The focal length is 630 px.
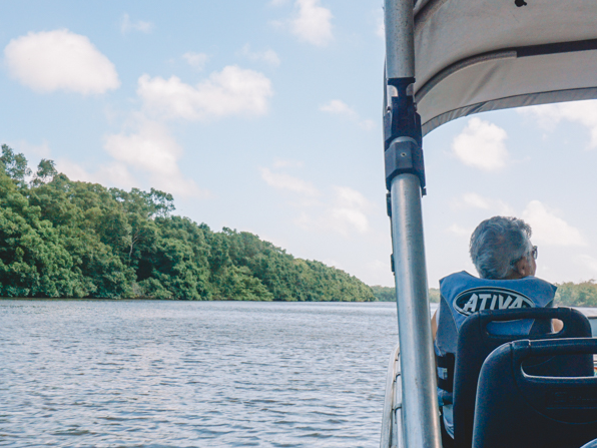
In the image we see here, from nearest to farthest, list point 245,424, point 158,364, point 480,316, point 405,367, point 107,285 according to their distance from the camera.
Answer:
point 405,367
point 480,316
point 245,424
point 158,364
point 107,285

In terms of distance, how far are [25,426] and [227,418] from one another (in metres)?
2.26

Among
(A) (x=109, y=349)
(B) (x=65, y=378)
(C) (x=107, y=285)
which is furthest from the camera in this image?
(C) (x=107, y=285)

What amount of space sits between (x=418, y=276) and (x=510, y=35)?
3.36m

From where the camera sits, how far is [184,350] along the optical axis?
53.6ft

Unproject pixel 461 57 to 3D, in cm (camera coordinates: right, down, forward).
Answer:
(114, -117, 453)

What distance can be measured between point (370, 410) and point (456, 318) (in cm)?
558

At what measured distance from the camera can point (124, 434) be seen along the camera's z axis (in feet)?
21.0

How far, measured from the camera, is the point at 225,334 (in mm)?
23723

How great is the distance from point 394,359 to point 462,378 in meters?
3.08

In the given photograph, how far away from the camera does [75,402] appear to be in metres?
8.11

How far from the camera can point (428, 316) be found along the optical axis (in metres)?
1.49

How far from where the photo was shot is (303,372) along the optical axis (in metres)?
12.9

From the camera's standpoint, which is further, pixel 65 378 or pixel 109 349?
pixel 109 349

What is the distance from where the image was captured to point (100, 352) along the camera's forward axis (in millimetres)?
14651

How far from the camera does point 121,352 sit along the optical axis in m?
14.9

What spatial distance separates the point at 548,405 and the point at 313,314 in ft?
176

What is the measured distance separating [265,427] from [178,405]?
1702 millimetres

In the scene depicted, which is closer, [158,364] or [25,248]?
[158,364]

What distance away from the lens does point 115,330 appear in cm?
2240

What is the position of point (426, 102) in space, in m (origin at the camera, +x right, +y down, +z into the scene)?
(0.96, -0.90, 4.80)

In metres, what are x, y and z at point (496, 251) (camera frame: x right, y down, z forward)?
(1.11, 0.16, 3.57)

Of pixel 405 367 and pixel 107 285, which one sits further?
pixel 107 285
